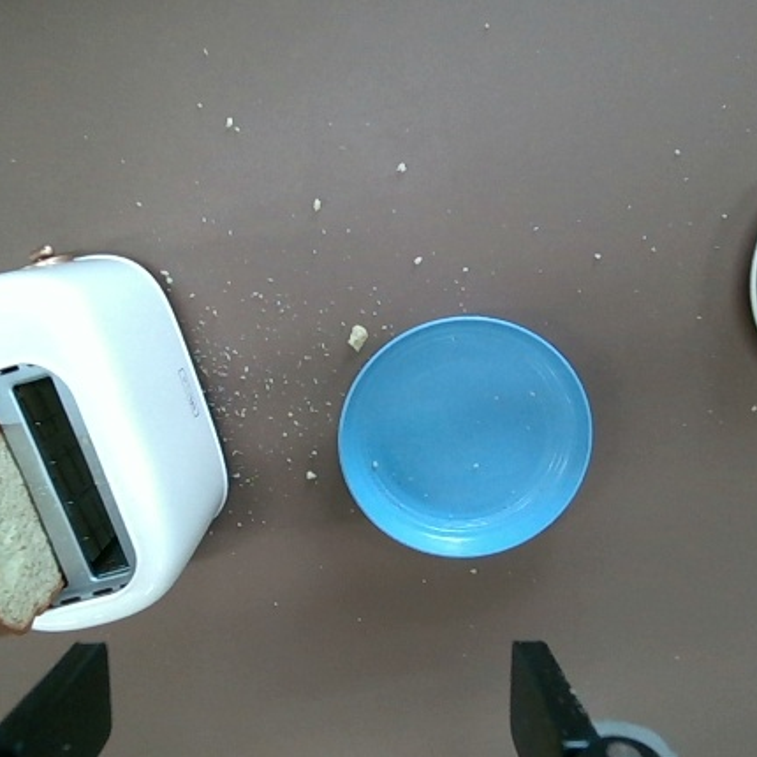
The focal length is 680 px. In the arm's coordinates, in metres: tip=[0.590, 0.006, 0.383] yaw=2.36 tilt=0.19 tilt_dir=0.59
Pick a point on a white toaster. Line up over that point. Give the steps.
White toaster: pixel (122, 393)
Where the gripper would land: (361, 341)
Gap right in the image ≈ -0.136 m
Gap up in the image ≈ 0.001 m
Image right, in the arm's axes = (cos(yaw), sin(yaw)) = (cos(2.36), sin(2.36)) = (-0.710, 0.704)
Image up, in the arm's axes = (-sin(yaw), cos(yaw)) = (-0.704, -0.710)
Move = gap right · image right + gap up · image up = -0.136 · (-0.710, 0.704) + 0.001 · (-0.704, -0.710) = (0.096, -0.096) m
Goal = tip + move = (0.590, 0.006) + (0.096, -0.096) = (0.686, -0.090) m
Distance to move = √(0.096² + (-0.096)²) = 0.136 m
Lined up already (within 0.02 m)? 0.136 ≥ 0.02, so no
